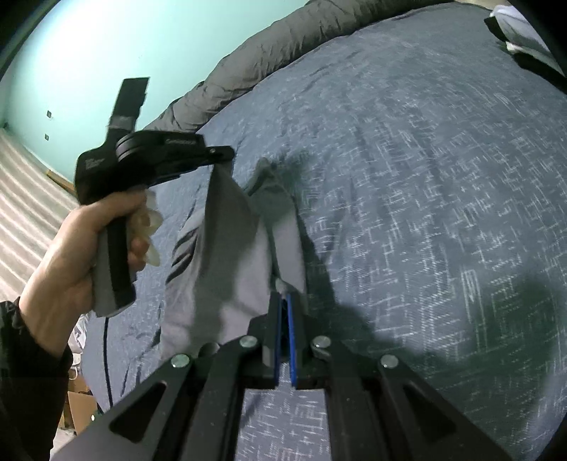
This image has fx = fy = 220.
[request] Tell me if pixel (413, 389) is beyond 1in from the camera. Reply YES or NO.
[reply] YES
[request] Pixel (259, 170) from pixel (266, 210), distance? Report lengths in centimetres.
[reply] 7.1cm
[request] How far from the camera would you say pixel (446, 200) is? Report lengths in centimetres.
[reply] 12.3cm
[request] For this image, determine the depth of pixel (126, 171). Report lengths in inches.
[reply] 5.0in
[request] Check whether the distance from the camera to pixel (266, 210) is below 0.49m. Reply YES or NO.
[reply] YES
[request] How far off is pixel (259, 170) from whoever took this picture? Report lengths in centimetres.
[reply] 27.0cm
